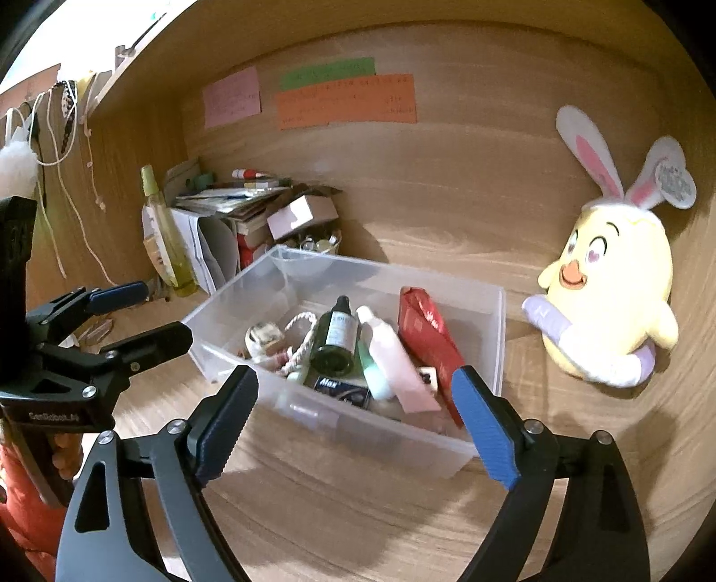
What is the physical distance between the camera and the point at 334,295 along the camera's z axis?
0.33m

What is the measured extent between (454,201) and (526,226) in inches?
3.89

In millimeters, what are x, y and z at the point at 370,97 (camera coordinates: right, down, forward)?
(22, -250, 280)

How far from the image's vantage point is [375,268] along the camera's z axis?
0.28 metres

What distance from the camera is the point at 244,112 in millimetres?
356

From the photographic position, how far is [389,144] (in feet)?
1.02

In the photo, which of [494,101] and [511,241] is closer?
[494,101]

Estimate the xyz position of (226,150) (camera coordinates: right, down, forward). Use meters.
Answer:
(-0.231, -0.267, 0.415)

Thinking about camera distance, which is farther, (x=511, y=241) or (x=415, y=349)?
(x=511, y=241)

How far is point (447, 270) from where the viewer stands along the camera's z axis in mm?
373

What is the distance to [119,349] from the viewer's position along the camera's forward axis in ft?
0.31

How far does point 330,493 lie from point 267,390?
93mm

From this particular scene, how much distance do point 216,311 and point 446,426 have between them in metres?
0.24

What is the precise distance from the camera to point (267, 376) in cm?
17.2

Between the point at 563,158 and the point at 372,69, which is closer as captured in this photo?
the point at 563,158

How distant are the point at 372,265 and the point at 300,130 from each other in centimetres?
24.1

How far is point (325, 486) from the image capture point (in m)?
0.17
